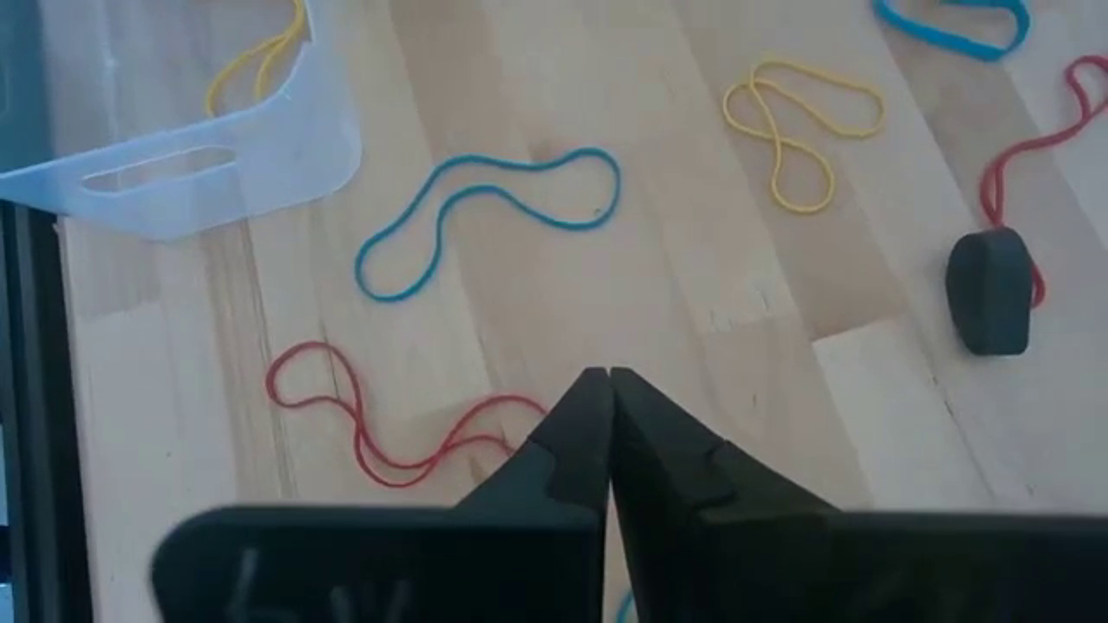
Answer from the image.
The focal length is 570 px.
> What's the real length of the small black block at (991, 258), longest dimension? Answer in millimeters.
51
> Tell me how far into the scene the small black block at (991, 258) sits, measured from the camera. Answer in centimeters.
22.8
